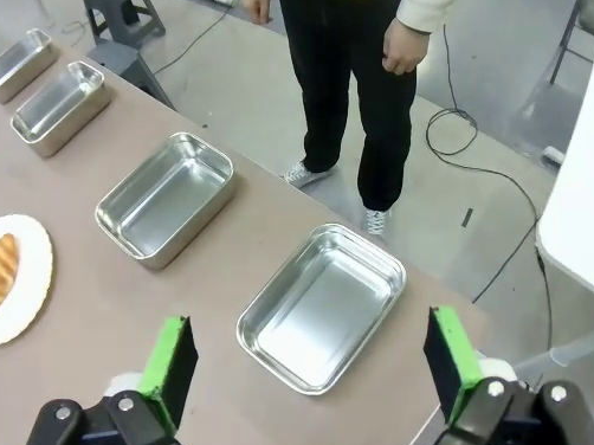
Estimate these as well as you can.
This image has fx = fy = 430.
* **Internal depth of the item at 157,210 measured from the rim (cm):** 5
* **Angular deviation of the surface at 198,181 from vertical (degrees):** 86
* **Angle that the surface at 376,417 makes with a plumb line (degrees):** 90
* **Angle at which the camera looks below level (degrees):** 62
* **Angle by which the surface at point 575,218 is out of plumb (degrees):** 89
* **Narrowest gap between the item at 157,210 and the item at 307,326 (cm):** 12
